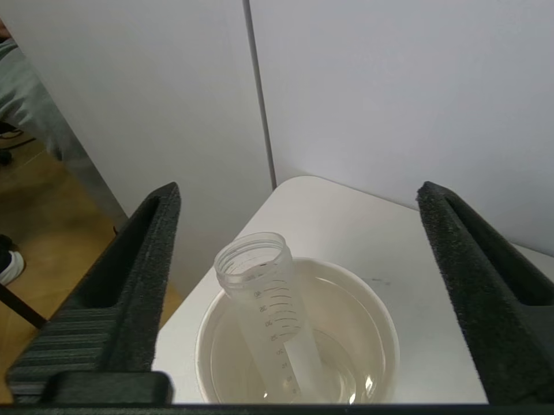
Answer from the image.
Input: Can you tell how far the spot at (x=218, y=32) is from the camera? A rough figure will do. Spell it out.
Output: thirty-one centimetres
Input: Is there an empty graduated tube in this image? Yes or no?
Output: yes
